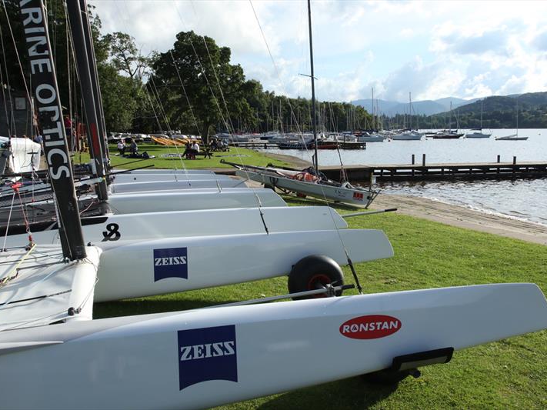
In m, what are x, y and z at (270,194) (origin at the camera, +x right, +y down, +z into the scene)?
(-0.06, -0.21, 8.17)

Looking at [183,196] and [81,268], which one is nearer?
[81,268]

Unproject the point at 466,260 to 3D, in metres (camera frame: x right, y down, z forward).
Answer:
(3.05, 0.87, 6.57)

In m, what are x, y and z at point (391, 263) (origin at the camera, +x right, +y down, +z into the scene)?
(1.77, 0.87, 6.23)

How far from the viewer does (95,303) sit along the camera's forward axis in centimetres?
456

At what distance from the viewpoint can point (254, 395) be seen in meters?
2.70

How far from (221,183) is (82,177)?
2979mm

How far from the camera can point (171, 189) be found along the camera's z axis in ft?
29.3

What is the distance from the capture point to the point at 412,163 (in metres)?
28.9

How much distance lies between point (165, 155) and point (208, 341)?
21621mm

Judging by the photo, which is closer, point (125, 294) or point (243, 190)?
point (125, 294)

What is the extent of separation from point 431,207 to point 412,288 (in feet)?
35.7

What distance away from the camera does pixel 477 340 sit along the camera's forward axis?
3114 mm

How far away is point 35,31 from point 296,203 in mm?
9628

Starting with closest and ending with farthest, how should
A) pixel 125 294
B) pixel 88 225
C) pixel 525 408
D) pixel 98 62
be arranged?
pixel 525 408 < pixel 125 294 < pixel 88 225 < pixel 98 62

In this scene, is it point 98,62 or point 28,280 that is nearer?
point 28,280

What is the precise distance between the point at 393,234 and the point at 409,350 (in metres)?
5.52

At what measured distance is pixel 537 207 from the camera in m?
17.5

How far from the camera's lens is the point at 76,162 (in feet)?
51.9

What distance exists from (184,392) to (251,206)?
5302 millimetres

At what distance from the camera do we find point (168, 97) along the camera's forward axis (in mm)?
41514

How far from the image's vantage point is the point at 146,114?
5461cm

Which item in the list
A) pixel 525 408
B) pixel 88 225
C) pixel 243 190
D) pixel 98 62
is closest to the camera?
pixel 525 408
